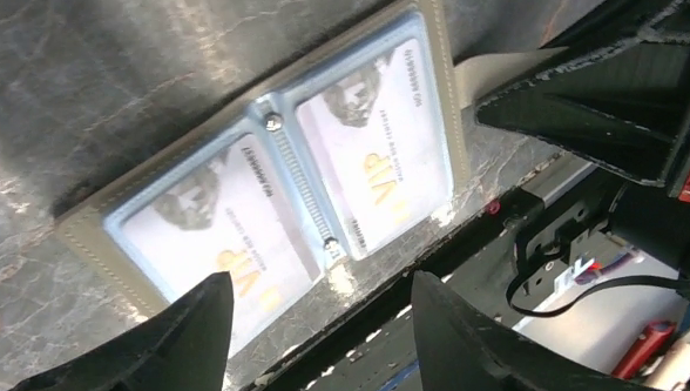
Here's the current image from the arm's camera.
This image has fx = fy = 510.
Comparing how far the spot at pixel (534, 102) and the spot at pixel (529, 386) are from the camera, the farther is the spot at pixel (534, 102).
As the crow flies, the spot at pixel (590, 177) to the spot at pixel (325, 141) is 22.9cm.
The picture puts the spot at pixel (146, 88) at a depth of 15.8cm.
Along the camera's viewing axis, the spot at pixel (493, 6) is 22.2cm out.
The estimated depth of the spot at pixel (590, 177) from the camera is 34.4cm.
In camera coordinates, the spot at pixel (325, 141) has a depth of 19.1cm.
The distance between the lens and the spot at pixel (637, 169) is 20.2cm.
